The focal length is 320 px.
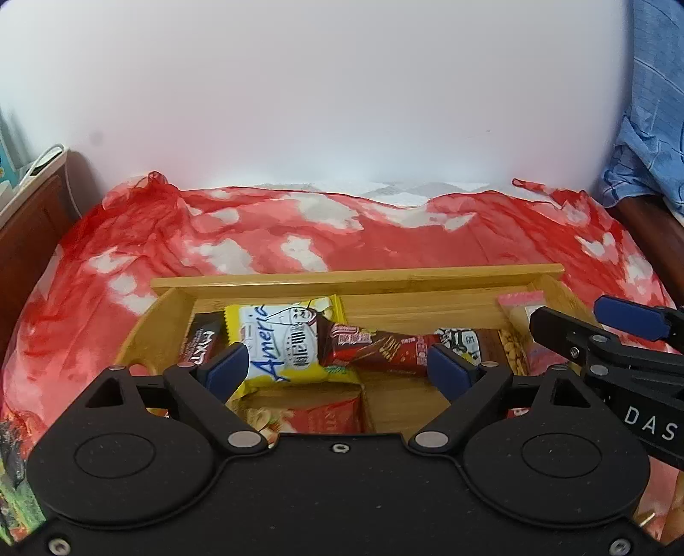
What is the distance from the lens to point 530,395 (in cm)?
8.1

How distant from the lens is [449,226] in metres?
0.35

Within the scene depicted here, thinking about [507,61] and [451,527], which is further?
[507,61]

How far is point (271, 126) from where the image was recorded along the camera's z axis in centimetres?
41.1

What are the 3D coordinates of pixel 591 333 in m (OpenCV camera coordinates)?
(0.116, 0.030, 0.112)

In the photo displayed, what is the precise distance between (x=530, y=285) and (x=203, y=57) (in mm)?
471

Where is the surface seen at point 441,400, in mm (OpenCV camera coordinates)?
(67, 87, 191)

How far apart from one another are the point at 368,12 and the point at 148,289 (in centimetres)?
40.7

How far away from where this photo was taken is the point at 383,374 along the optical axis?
8.12 inches

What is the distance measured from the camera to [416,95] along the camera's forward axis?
1.238 ft

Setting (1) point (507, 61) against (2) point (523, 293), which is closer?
(2) point (523, 293)

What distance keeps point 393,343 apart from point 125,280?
0.29m

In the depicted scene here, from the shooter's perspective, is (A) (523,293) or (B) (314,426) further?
(A) (523,293)

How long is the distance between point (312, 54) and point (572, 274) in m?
0.41

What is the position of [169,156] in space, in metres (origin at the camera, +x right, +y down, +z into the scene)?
(-0.269, -0.178, 0.431)

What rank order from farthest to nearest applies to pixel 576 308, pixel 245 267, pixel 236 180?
pixel 236 180 → pixel 245 267 → pixel 576 308

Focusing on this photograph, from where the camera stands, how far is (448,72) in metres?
0.35

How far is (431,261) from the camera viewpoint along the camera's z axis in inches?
12.09

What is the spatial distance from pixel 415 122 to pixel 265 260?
0.28 metres

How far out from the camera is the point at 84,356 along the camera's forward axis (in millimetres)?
220

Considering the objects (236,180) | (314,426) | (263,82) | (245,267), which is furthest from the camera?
(236,180)

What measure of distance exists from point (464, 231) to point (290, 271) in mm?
200

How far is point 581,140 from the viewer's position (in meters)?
0.39
